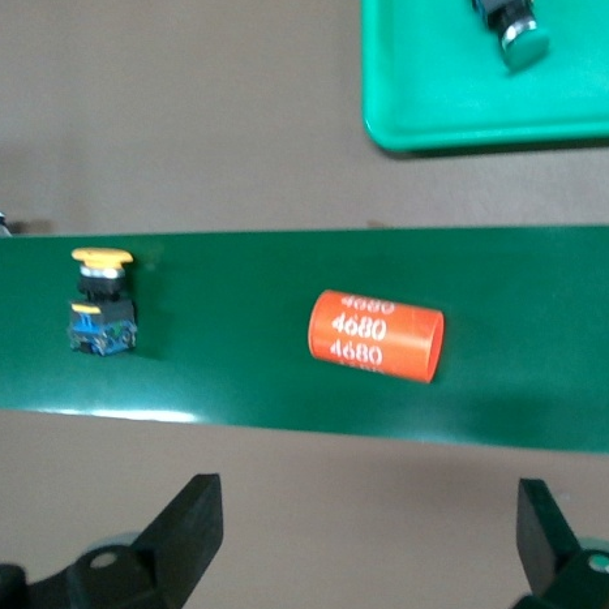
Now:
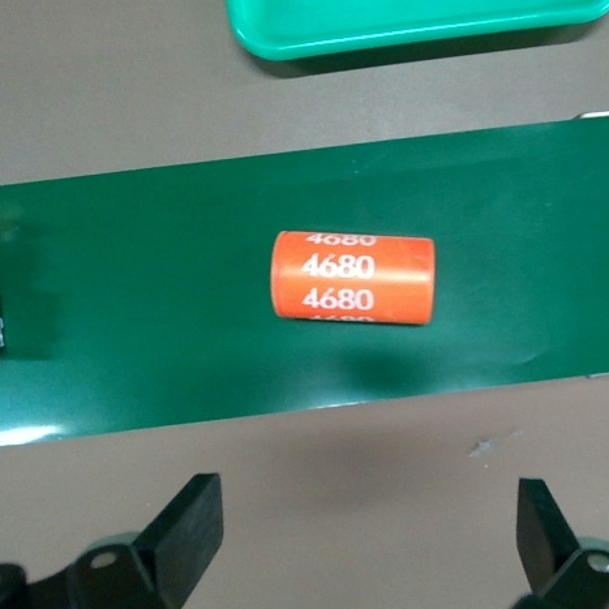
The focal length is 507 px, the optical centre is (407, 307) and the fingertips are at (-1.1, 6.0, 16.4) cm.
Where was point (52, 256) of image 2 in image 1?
[175, 285]
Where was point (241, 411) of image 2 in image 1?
[281, 424]
